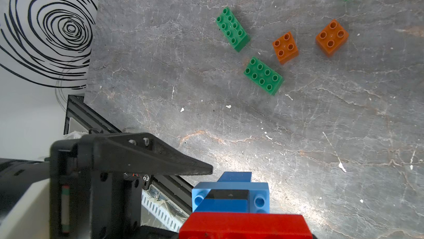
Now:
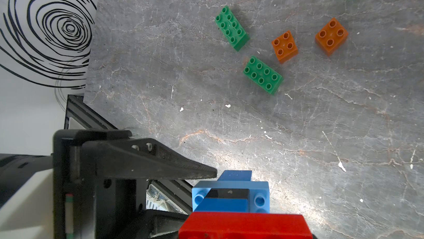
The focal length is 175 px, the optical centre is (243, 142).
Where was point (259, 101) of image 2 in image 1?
[259, 101]
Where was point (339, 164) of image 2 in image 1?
[339, 165]
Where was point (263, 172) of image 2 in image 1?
[263, 172]
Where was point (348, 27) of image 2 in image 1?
[348, 28]
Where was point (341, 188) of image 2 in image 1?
[342, 188]
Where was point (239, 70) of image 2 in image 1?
[240, 71]
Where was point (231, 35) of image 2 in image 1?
[232, 36]
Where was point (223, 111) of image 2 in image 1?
[224, 112]
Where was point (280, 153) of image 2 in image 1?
[280, 153]
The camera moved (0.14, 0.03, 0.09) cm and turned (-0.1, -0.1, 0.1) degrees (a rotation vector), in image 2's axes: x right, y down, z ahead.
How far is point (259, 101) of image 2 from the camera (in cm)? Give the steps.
Same point in image 1: (259, 101)
Lens distortion: small
Without the rotation = (259, 101) rotated by (0.1, 0.1, -0.1) degrees = (259, 101)
Disparity in x = 259 - 259 = 0 px, too small to triangulate
Depth by eye ≈ 31.8 cm
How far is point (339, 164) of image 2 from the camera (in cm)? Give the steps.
Same point in image 1: (339, 165)
Lens distortion: small
Without the rotation = (339, 165) rotated by (0.1, 0.1, -0.1) degrees = (339, 165)
Disparity in y = 165 - 164 = 1 px, too small to triangulate
Depth by eye ≈ 27.7 cm
